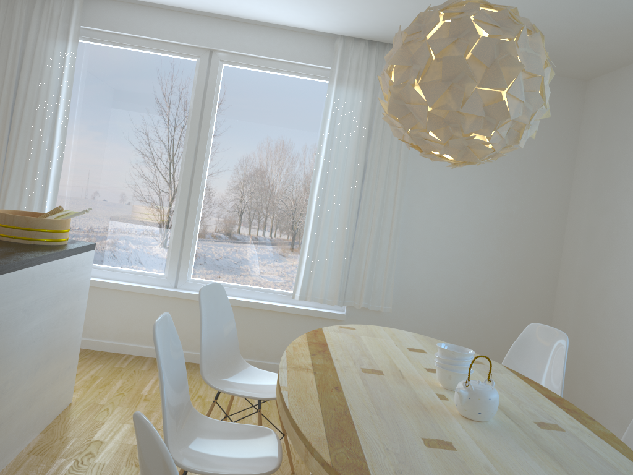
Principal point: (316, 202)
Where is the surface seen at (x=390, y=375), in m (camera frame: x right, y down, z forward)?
(0.30, 0.70, 2.21)

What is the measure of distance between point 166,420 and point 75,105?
329 cm

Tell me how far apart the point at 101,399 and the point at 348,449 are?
7.81 ft

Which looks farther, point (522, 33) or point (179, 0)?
point (179, 0)

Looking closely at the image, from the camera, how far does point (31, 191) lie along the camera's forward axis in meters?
4.11

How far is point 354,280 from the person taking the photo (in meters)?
4.29

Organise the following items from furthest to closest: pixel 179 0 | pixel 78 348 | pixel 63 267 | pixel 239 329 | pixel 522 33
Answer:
pixel 239 329 → pixel 179 0 → pixel 78 348 → pixel 63 267 → pixel 522 33

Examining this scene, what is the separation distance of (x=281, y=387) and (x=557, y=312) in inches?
130

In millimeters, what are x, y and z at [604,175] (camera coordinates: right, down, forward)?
(2138, -201, 4066)

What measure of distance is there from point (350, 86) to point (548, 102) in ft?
7.84

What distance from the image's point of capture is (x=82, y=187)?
432 centimetres

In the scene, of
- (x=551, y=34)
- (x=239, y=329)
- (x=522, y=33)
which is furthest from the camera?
(x=239, y=329)

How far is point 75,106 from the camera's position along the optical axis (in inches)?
170

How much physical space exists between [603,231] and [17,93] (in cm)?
445

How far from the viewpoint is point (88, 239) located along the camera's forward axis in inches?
170

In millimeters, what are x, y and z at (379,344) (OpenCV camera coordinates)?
(312, 702, 2722)

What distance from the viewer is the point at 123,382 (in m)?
3.66

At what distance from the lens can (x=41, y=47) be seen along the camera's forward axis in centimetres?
414

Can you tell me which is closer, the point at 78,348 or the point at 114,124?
the point at 78,348

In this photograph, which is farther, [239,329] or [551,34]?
[239,329]

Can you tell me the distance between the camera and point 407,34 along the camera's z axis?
203 centimetres

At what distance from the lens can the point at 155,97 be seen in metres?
4.36

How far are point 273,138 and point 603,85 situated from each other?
2615 millimetres
